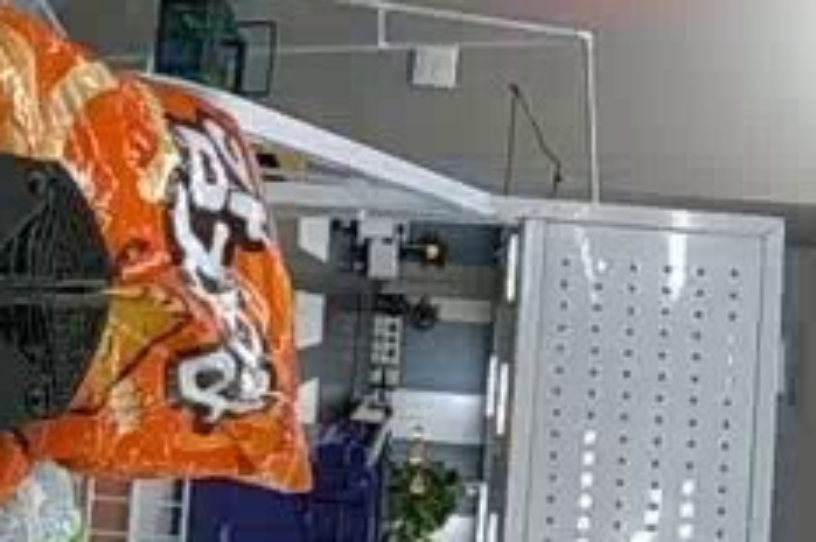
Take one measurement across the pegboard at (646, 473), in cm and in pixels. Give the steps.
Real span: about 19.0 cm
Opposite edges: (508, 465), (767, 480)
Apparent span = sqrt((767 - 508)^2 + (480 - 465)^2) = 259 px
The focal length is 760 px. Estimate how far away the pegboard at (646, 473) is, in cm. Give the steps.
Distance from the camera = focal length * real span / apparent span = 760 * 19.0 / 259 = 55.8 cm
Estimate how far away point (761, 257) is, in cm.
56.3
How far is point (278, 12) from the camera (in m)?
2.323
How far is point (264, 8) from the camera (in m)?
2.329
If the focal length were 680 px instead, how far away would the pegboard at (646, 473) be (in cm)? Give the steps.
Distance from the camera = focal length * real span / apparent span = 680 * 19.0 / 259 = 49.9 cm
